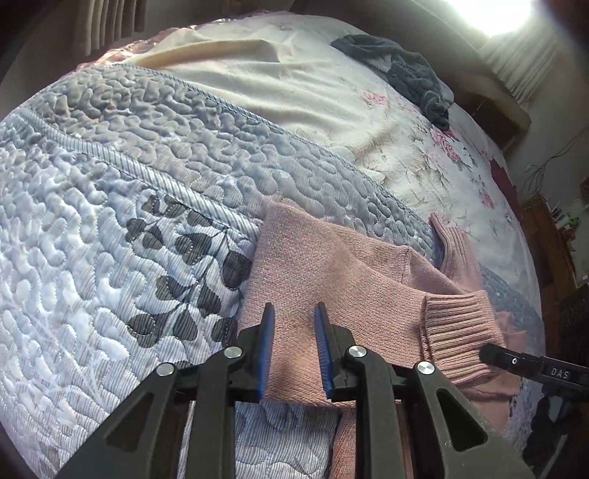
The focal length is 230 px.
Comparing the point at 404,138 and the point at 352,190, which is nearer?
the point at 352,190

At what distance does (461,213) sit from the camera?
41.6 cm

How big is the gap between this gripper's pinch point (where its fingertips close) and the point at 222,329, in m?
0.06

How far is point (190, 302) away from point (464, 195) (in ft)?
2.11

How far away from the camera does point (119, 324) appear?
111 mm

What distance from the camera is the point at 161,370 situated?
62 millimetres

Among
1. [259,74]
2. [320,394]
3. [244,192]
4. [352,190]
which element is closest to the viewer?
[320,394]

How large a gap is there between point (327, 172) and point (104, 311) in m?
0.25

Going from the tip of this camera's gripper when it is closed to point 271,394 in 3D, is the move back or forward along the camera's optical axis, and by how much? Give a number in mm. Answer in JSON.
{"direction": "back", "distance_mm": 19}

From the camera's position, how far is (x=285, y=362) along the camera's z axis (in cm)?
12.5

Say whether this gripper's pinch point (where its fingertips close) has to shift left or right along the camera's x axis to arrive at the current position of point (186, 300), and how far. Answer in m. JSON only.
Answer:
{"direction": "left", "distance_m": 0.074}

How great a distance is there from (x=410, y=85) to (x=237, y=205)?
2.819 feet

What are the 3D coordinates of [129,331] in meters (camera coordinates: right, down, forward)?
(-0.108, 0.053, 0.113)

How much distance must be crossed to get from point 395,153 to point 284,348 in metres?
0.41

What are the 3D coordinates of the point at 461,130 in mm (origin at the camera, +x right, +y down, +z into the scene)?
(813, -580, 761)

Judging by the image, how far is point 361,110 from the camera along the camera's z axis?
1.267 ft

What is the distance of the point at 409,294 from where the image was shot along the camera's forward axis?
18.7 cm

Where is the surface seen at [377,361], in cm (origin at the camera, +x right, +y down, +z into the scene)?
(3.0, 4.0, 7.1)

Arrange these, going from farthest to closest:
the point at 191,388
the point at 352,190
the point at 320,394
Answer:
the point at 352,190, the point at 320,394, the point at 191,388

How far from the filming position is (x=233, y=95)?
256 mm

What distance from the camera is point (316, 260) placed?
0.545 ft

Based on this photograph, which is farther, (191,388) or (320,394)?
(320,394)

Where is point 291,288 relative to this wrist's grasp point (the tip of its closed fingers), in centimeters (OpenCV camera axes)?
(-0.2, -0.9, 2.2)

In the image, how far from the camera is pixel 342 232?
0.22 metres

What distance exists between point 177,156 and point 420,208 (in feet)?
1.19

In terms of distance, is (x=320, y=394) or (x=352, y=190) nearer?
(x=320, y=394)

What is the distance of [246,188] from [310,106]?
0.23m
